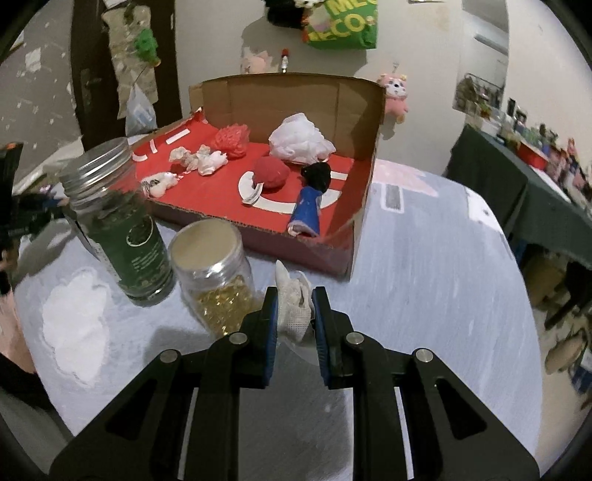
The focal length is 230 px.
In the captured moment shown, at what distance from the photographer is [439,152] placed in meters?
1.012

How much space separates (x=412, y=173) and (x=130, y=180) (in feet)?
1.270

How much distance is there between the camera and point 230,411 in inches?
1.79

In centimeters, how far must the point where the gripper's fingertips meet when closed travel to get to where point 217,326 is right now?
5.3

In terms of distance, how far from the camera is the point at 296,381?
0.410ft

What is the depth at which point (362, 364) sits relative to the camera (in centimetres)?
6.3

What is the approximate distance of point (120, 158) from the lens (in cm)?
10.4

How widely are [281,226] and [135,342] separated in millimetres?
175

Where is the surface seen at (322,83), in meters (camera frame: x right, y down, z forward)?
(0.046, -0.243, 0.304)

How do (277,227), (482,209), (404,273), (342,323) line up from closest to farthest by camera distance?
(342,323)
(404,273)
(277,227)
(482,209)

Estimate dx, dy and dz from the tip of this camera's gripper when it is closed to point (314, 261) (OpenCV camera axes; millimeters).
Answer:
(15, -16, 50)

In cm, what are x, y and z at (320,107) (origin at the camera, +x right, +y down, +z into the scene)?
(4.3, -21.2, 33.1)

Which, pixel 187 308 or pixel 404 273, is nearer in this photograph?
pixel 187 308

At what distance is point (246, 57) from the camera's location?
39.55 inches

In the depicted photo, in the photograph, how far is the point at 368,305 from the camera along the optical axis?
168 millimetres

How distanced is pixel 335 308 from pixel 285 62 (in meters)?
1.259

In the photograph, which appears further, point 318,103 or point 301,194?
point 318,103

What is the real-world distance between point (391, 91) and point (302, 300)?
1.107m

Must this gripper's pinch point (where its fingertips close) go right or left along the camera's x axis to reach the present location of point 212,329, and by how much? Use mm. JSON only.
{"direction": "left", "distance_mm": 55}

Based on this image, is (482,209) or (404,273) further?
(482,209)

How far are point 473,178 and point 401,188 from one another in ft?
2.574

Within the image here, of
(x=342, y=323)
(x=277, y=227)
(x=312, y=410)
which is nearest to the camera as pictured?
(x=342, y=323)

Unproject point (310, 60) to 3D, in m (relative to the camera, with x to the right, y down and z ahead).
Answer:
(0.085, -0.929, 0.942)

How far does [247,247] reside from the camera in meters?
0.205

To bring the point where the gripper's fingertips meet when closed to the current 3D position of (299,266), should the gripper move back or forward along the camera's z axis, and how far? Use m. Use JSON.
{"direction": "forward", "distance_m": 0.065}

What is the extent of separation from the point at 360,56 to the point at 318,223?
1130 millimetres

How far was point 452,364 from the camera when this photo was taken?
12.2 cm
